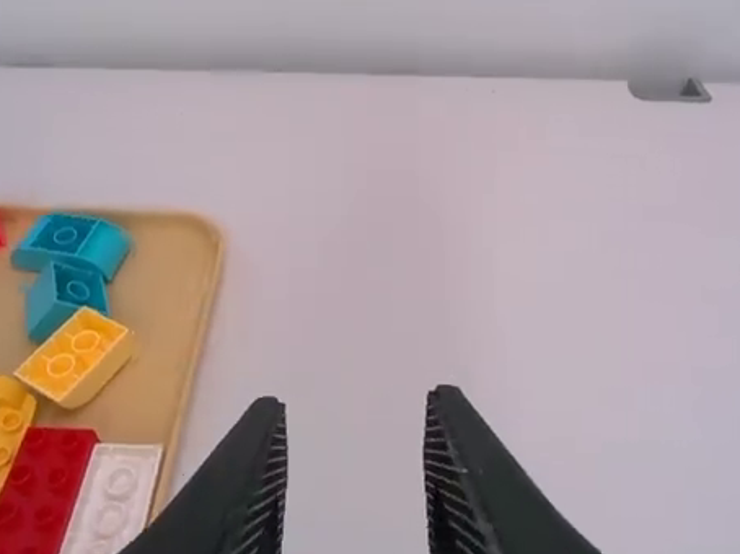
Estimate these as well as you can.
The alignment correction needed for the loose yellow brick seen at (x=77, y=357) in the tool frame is 0.139 m left and 0.140 m down.
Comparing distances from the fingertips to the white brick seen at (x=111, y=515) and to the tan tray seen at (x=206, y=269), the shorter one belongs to the white brick.
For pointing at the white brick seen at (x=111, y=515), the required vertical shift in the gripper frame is down.
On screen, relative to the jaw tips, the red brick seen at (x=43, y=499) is lower.
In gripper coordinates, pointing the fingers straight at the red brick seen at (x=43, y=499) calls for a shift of 0.133 m left and 0.162 m down.
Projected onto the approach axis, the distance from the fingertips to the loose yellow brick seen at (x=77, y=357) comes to 0.179 m.
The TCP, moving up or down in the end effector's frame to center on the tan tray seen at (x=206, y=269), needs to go 0.138 m down.
